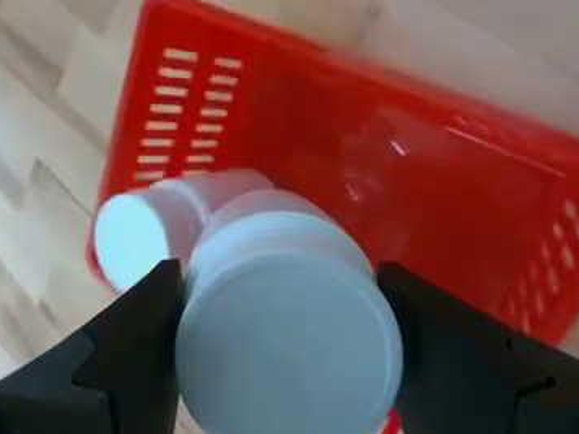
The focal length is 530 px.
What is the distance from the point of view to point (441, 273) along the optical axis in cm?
20.1

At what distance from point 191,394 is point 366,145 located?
0.140 metres

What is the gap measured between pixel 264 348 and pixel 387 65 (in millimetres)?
141

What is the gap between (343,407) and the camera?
86 mm

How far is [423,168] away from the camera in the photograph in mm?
196

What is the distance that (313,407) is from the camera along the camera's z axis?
85mm

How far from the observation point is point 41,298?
0.323 metres

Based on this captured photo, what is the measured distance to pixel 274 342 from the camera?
0.275 ft

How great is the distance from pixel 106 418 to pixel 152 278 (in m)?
0.041

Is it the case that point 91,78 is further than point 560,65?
Yes

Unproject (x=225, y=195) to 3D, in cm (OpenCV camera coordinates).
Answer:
(-2.4, -0.8, 19.2)

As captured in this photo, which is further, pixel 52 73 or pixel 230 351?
pixel 52 73

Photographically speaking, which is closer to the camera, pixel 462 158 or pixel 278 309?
pixel 278 309

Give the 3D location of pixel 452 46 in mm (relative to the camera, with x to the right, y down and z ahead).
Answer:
(56, -59, 185)

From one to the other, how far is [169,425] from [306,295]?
1.25 inches

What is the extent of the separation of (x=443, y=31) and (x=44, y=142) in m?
0.226

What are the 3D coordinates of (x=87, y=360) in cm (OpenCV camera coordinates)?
(-2.5, 1.8, 6.4)

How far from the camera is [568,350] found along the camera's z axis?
0.618ft

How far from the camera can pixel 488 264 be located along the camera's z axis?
19.2 cm

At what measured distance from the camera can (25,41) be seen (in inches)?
11.39

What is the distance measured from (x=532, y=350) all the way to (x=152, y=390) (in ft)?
0.169

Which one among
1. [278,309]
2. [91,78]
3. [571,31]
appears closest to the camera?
[278,309]

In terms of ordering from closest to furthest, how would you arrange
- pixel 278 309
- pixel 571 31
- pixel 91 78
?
1. pixel 278 309
2. pixel 571 31
3. pixel 91 78
